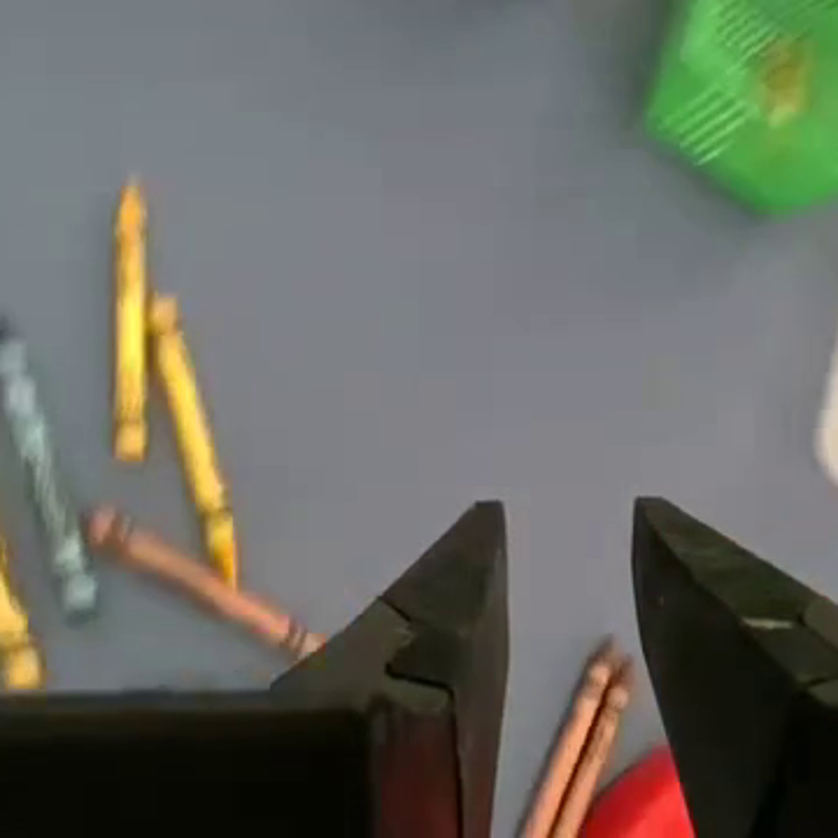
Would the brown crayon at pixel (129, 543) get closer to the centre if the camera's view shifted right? no
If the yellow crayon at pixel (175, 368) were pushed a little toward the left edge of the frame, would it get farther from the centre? yes
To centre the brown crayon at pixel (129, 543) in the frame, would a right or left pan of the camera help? left
